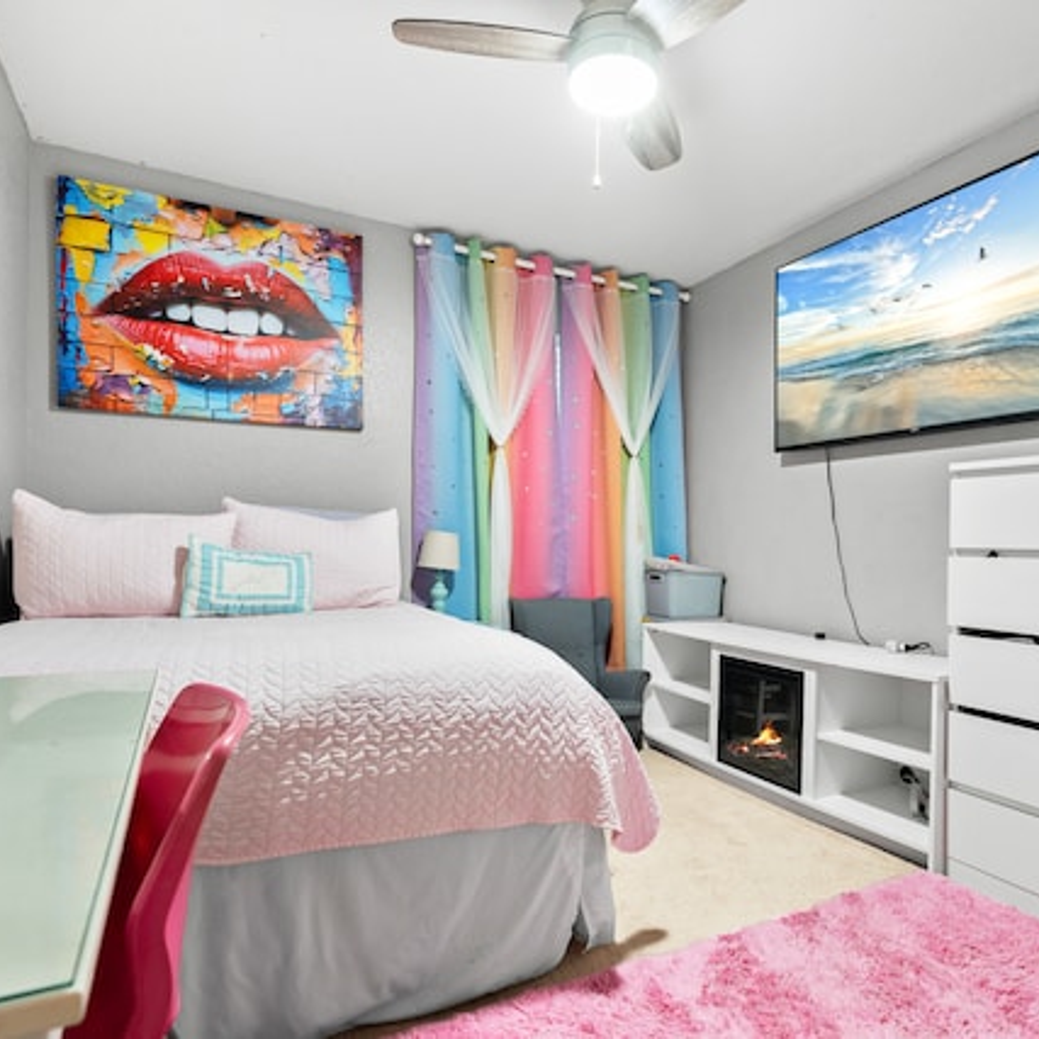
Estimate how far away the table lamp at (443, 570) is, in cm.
325.4
